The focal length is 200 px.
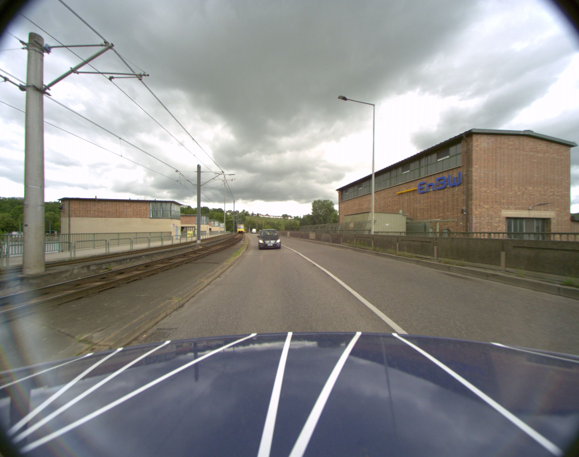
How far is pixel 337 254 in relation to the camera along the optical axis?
1289 cm

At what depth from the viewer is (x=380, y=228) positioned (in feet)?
57.6

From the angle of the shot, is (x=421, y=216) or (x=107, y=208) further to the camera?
(x=107, y=208)

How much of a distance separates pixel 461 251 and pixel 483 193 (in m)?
13.3

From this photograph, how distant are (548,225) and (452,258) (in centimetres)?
1952

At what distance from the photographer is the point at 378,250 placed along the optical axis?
11015mm

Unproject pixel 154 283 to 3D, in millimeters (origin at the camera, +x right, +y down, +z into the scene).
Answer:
(-3904, 1517, 5808)

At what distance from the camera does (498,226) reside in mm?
15954

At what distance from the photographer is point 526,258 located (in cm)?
500

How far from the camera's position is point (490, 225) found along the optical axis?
15.8 metres

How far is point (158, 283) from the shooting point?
5.90 meters

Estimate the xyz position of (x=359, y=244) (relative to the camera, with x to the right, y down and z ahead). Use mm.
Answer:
(4456, 915, 13108)

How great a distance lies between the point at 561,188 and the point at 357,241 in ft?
64.7

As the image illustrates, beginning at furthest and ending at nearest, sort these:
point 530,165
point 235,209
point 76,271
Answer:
point 235,209 > point 530,165 > point 76,271

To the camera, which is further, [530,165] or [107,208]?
[107,208]

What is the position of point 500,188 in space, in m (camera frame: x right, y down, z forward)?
(16.49, -3.33, 15.96)

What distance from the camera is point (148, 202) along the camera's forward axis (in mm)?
27775

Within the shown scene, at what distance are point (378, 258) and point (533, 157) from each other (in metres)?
18.3

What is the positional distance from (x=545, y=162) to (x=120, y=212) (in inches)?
1783

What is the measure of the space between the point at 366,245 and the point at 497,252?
6.61m

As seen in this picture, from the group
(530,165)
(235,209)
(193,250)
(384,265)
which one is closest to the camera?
(384,265)

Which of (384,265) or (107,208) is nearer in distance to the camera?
(384,265)

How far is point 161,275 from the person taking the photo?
6.78 metres
